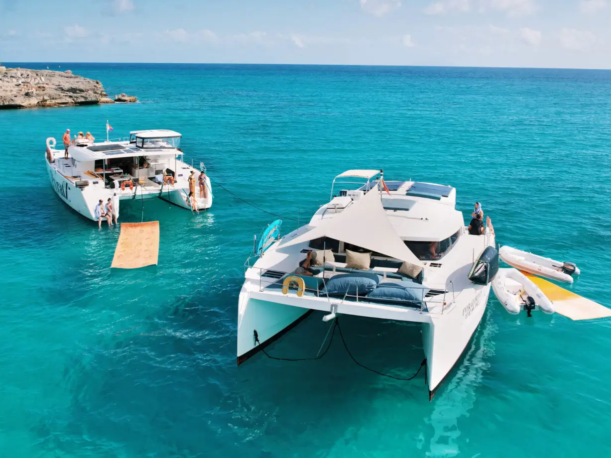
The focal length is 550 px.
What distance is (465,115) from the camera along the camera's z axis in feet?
232

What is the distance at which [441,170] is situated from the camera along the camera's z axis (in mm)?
36664

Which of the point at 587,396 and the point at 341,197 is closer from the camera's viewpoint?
the point at 587,396

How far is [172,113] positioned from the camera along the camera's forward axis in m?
68.4

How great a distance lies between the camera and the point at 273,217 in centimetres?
2591

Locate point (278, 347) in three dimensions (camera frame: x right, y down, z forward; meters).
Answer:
(-0.72, 3.13, 14.52)

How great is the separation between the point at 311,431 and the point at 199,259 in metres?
10.4

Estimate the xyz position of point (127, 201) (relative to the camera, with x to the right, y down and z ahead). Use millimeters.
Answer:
(-9058, -1383, 27740)

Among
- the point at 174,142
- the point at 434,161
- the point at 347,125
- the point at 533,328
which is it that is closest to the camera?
the point at 533,328

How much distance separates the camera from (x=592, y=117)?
7027 centimetres

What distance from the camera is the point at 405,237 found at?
48.4ft

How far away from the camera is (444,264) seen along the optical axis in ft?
48.3

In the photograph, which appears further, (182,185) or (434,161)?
(434,161)

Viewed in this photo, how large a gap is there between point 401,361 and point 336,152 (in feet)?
98.5

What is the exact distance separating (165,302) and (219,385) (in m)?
4.84

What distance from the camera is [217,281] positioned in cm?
1858

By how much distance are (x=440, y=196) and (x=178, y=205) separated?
13816mm

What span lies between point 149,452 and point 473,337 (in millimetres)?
8966

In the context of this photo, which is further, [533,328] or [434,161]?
[434,161]

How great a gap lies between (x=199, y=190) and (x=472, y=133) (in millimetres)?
35303

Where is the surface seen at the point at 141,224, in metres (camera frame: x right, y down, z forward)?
(-6.86, -0.18, 22.80)

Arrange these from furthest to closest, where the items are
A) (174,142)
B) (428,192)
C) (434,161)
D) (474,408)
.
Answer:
(434,161) → (174,142) → (428,192) → (474,408)

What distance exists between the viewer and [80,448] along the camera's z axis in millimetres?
10661
